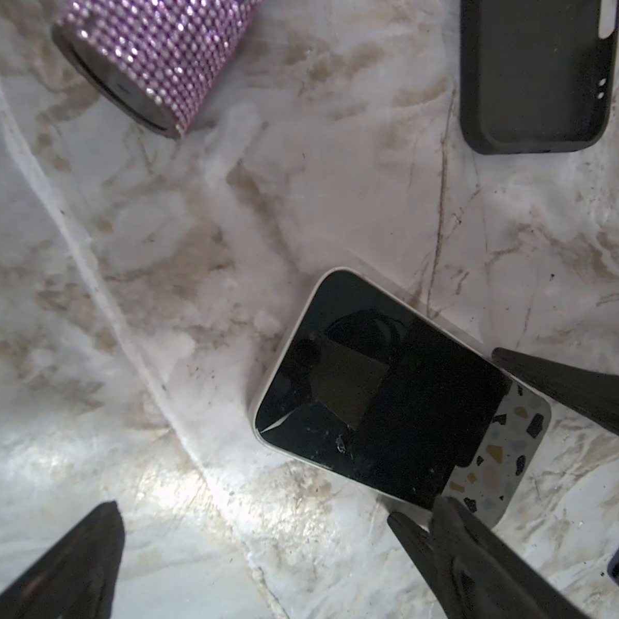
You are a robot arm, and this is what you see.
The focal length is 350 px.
Please report the up or down distance, in the wrist camera image, between the gripper's pointing line and the empty black phone case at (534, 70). Tell me briefly.
Answer:
11.1 cm up relative to the gripper axis.
Would the gripper still be short of the empty black phone case after advancing 5 cm in the direction it points?
Answer:
Yes
Horizontally speaking, is the empty black phone case right of the tool tip?
Answer:
Yes
